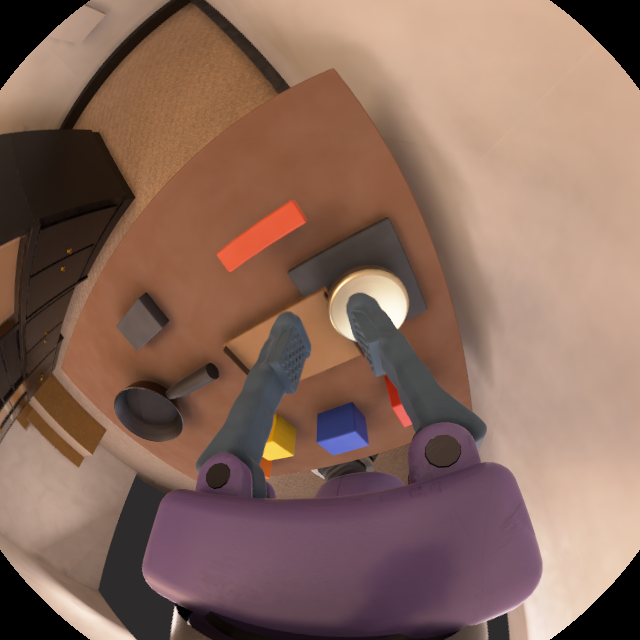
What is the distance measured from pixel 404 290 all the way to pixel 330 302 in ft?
0.188

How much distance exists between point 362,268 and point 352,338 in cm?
5.9

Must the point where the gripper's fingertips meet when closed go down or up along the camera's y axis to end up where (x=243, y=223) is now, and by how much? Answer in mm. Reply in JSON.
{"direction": "up", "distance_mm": 87}

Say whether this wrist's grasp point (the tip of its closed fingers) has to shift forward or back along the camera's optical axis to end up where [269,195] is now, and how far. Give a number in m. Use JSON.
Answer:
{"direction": "forward", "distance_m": 0.039}

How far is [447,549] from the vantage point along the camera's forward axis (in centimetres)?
2.1

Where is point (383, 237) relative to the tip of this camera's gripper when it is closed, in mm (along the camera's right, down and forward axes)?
(48, -71, 49)

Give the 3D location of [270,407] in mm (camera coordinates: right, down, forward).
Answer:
(-21, 38, 97)

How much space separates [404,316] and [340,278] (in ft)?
0.197

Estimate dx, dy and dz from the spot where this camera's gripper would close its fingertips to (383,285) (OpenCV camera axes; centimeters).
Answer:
(4.2, -2.8, 3.4)

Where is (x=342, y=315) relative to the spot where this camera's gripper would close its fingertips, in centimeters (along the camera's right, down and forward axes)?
(1.3, -0.6, 4.7)

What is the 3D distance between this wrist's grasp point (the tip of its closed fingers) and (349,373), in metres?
0.152

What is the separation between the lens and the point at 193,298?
22.5 centimetres

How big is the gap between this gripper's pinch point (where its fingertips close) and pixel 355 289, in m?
0.049

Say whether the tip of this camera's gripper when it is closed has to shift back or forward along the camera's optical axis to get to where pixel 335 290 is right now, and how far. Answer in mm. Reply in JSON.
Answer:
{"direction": "forward", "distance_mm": 38}

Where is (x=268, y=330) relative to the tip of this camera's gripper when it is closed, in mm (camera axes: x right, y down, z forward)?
(-55, 7, 93)

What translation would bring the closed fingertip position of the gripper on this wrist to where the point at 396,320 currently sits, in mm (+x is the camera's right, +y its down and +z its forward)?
(57, -3, 49)

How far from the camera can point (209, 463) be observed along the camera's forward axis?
0.061 metres

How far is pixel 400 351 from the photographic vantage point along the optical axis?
8.6 cm

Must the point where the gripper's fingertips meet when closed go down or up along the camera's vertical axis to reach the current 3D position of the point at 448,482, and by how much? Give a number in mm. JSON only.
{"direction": "down", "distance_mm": 27}

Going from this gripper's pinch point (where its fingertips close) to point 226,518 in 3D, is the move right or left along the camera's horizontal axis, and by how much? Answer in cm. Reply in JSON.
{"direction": "left", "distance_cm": 2.4}
